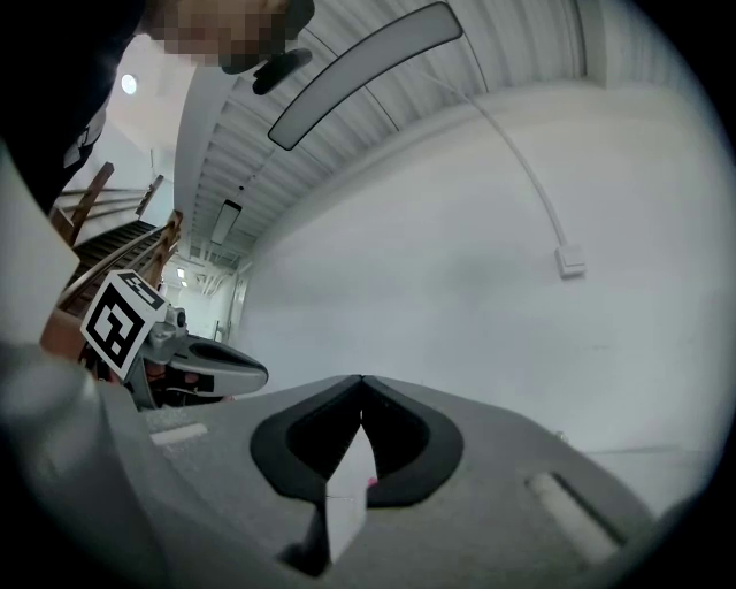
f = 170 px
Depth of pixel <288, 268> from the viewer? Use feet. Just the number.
5.0
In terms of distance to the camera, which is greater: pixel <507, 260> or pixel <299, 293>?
pixel <299, 293>
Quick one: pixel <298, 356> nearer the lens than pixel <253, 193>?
yes
